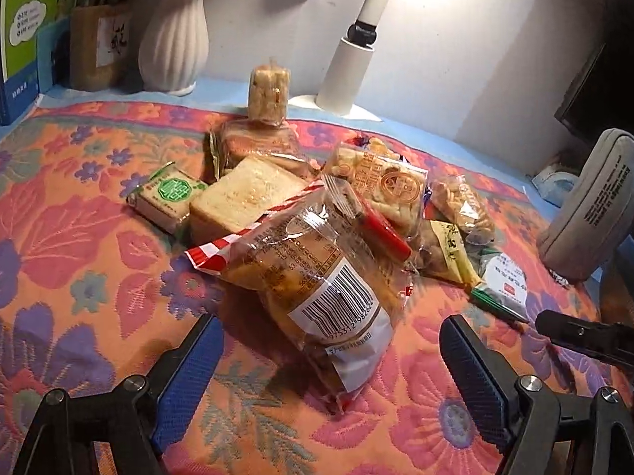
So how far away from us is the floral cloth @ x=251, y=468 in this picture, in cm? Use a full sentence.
Looking through the camera, the floral cloth @ x=251, y=468 is about 11.6cm away.
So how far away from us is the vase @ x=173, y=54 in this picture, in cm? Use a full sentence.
Looking through the camera, the vase @ x=173, y=54 is about 28.6cm away.
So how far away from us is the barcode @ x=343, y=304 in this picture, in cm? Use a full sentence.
Looking through the camera, the barcode @ x=343, y=304 is about 14.0cm away.
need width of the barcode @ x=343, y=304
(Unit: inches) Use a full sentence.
Edge to edge, the barcode @ x=343, y=304 spans 1.2in.
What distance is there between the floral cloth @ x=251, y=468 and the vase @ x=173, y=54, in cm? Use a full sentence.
In the real scene, the floral cloth @ x=251, y=468 and the vase @ x=173, y=54 are separated by 39.4cm, point to point.
